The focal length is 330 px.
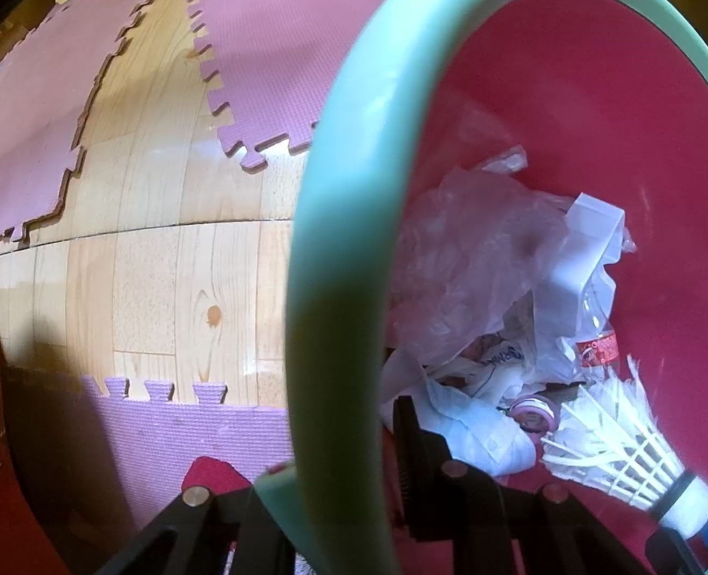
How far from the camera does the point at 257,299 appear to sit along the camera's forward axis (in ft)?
0.958

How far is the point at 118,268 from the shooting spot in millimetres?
292

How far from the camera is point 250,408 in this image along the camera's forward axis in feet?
0.932

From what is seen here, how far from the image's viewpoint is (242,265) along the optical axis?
29.3 cm

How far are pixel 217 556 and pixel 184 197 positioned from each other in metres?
0.317

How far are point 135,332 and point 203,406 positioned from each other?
10.7cm

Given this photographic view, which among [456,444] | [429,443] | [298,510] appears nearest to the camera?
[298,510]

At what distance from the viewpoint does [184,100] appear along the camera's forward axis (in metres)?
0.301

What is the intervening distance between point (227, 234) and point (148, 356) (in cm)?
14.8

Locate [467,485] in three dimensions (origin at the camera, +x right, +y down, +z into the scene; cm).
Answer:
(2.8, 4.9, 6.8)

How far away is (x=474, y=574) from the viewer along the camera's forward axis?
0.042m

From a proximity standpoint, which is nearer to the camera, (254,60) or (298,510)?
(298,510)

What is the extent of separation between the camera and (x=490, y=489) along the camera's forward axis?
0.215 feet

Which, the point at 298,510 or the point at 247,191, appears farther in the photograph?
the point at 247,191

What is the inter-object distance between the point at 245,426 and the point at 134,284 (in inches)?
7.28

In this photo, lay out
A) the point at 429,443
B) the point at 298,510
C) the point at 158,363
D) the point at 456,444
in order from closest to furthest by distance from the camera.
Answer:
the point at 298,510
the point at 429,443
the point at 456,444
the point at 158,363

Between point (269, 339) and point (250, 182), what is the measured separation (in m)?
0.149

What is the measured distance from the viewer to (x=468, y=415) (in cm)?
18.8

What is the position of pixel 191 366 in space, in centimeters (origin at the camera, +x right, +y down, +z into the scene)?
(-15.7, 7.3, 28.7)

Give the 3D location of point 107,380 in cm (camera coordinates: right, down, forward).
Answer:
(-27.6, 9.4, 28.4)

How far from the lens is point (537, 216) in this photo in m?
0.156

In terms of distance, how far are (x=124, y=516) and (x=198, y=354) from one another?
0.269m
